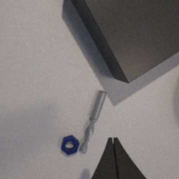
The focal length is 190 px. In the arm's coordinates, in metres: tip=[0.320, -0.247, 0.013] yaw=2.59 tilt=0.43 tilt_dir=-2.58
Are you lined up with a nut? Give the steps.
Nut: at (71, 149)
Going straight down, the gripper lands at: (90, 109)
Gap right in the picture ≈ -0.025 m
Gap up in the picture ≈ -0.047 m
Picture right, in the arm's axes = (cos(yaw), sin(yaw)) = (cos(2.59), sin(2.59)) = (-0.852, 0.524)
Picture up, in the arm's axes = (-sin(yaw), cos(yaw)) = (-0.524, -0.852)
Move = gap right × picture right + gap up × picture up = -0.025 × (-0.852, 0.524) + (-0.047) × (-0.524, -0.852) = (0.046, 0.027) m
New position = tip + move = (0.320, -0.247) + (0.046, 0.027) = (0.366, -0.220) m
Length of the move = √(0.046² + 0.027²) = 0.053 m
Lined up (within 0.02 m)? 0.053 ≥ 0.02, so no
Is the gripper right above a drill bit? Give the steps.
Drill bit: at (94, 118)
Going straight down, the gripper lands at: (90, 109)
Gap right in the picture ≈ 0.004 m
Gap up in the picture ≈ -0.010 m
Picture right, in the arm's axes = (cos(yaw), sin(yaw)) = (cos(2.59), sin(2.59)) = (-0.852, 0.524)
Picture up, in the arm's axes = (-sin(yaw), cos(yaw)) = (-0.524, -0.852)
Move = gap right × picture right + gap up × picture up = 0.004 × (-0.852, 0.524) + (-0.010) × (-0.524, -0.852) = (0.002, 0.011) m
New position = tip + move = (0.320, -0.247) + (0.002, 0.011) = (0.322, -0.236) m
Length of the move = √(0.002² + 0.011²) = 0.011 m
Lined up (within 0.02 m)? 0.011 < 0.02, so yes
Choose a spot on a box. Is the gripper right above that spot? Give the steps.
Box: at (145, 30)
Going straight down, the gripper lands at: (90, 109)
Gap right in the picture ≈ 0.048 m
Gap up in the picture ≈ 0.086 m
Picture right, in the arm's axes = (cos(yaw), sin(yaw)) = (cos(2.59), sin(2.59)) = (-0.852, 0.524)
Picture up, in the arm's axes = (-sin(yaw), cos(yaw)) = (-0.524, -0.852)
Move = gap right × picture right + gap up × picture up = 0.048 × (-0.852, 0.524) + 0.086 × (-0.524, -0.852) = (-0.086, -0.048) m
New position = tip + move = (0.320, -0.247) + (-0.086, -0.048) = (0.234, -0.295) m
Length of the move = √((-0.086)² + (-0.048)²) = 0.098 m
Lined up (within 0.02 m)? 0.098 ≥ 0.02, so no
